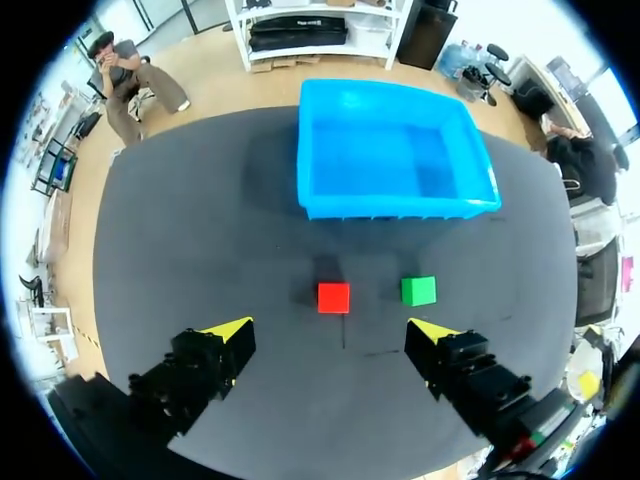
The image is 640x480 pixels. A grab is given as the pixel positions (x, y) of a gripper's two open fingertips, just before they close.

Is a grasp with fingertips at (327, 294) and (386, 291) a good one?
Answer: No

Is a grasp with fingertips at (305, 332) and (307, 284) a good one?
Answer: No

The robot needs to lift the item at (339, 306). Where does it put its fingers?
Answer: [[308, 295], [355, 296]]

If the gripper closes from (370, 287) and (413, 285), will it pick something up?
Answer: No

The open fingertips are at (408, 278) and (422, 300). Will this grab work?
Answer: No

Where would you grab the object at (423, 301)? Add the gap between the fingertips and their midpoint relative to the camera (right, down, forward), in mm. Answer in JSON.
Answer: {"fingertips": [[404, 271], [425, 307]], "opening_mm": 52, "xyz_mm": [100, 52, 226]}

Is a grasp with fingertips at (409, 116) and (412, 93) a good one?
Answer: Yes

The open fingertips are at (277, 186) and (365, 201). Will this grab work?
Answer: No

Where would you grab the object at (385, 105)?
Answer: [[298, 132], [364, 141]]

